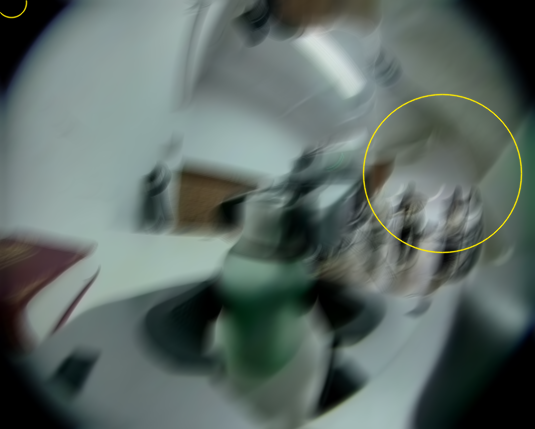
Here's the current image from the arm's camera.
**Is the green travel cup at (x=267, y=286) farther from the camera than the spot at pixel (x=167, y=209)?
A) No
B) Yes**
A) No

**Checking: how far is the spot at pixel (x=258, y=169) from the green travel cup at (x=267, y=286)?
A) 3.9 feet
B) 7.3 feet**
B) 7.3 feet

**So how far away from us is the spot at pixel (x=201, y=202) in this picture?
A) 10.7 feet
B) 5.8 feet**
B) 5.8 feet

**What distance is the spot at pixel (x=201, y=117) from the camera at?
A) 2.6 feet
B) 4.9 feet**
B) 4.9 feet

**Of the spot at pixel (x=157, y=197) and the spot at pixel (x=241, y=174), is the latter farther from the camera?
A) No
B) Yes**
B) Yes

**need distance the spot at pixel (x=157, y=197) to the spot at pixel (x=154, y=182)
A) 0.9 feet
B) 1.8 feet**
A) 0.9 feet

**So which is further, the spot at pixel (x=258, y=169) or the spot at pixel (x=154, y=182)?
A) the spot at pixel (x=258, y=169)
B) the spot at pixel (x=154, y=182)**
A) the spot at pixel (x=258, y=169)

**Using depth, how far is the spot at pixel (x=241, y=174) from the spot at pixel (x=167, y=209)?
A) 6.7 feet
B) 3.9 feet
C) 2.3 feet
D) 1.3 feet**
B) 3.9 feet

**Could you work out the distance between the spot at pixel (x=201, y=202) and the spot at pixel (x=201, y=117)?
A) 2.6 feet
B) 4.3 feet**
B) 4.3 feet

